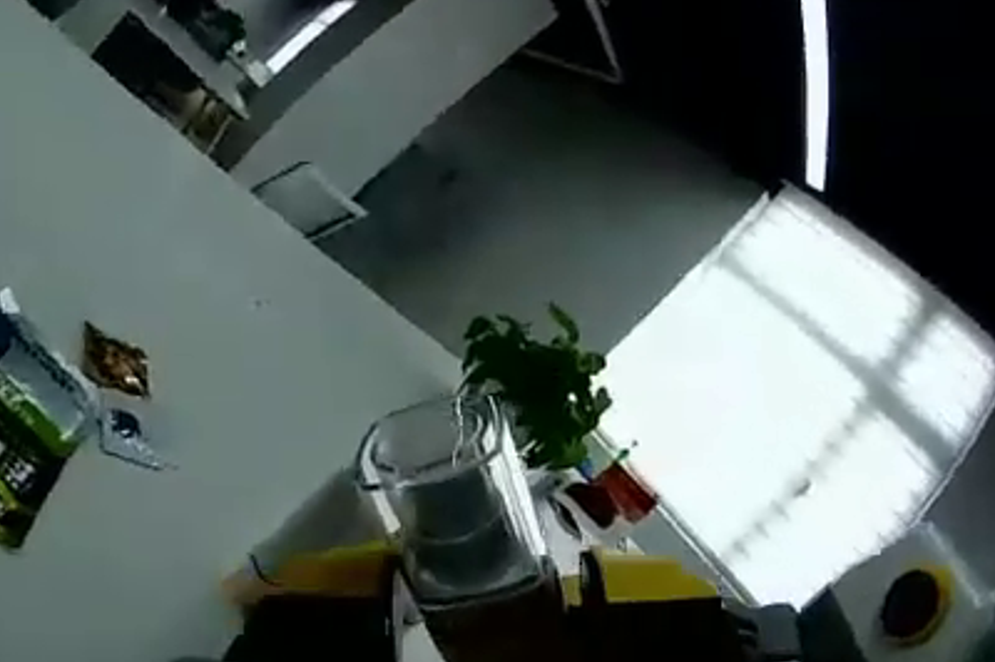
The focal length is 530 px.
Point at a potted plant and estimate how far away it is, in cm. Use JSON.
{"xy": [550, 396], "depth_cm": 108.6}
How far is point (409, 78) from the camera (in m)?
2.879
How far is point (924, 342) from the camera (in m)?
2.050
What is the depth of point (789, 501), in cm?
209.2
